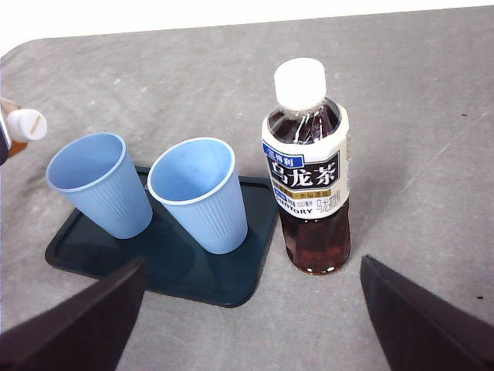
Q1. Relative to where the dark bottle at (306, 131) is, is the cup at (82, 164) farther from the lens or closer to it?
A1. Farther

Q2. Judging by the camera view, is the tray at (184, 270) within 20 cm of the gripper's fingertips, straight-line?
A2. Nope

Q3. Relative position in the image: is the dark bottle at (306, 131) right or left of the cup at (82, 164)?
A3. Right

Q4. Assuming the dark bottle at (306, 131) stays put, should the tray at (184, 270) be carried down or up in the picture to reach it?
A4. Up

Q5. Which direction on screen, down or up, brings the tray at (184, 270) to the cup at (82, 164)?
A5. Up

